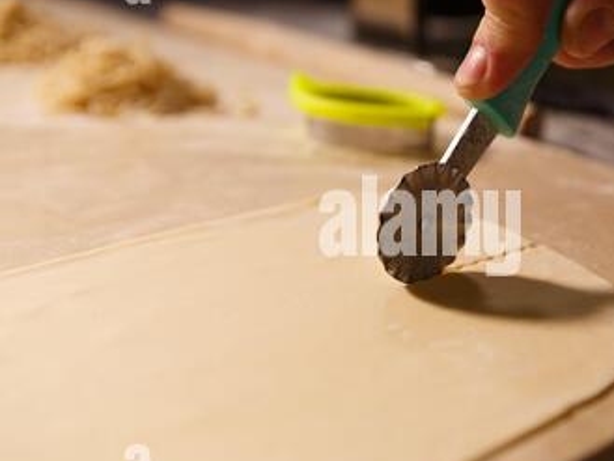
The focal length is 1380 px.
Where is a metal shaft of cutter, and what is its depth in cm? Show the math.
Position in the image: (469, 142)
Endpoints: (454, 167), (486, 118)
Size in pixels = √((486 - 454)² + (167 - 118)²) = 59 px
True size ≈ 1.9 cm
Distance = focal length · true size / size in pixels = 1380 · 1.9 / 59 = 44.4 cm
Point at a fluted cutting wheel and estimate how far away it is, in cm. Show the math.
Position in the image: (424, 224)
Endpoints: (400, 280), (448, 167)
Size in pixels = √((448 - 400)² + (280 - 167)²) = 123 px
True size ≈ 4.1 cm
Distance = focal length · true size / size in pixels = 1380 · 4.1 / 123 = 46.0 cm
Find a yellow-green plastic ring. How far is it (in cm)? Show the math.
Position in the image: (362, 105)
Endpoints: (290, 92), (439, 116)
Size in pixels = √((439 - 290)² + (116 - 92)²) = 151 px
True size ≈ 6.5 cm
Distance = focal length · true size / size in pixels = 1380 · 6.5 / 151 = 59.4 cm
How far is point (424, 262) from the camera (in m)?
0.46
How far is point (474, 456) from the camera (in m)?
0.39
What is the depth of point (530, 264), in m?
0.48
